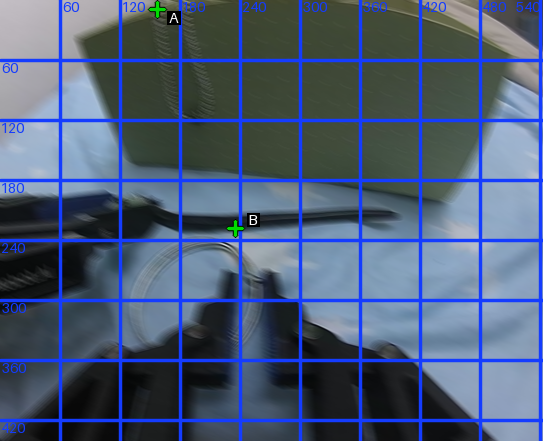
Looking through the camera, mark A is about 156 millimeters away.
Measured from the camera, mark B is 137 millimeters away.
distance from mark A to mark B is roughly 204 millimeters
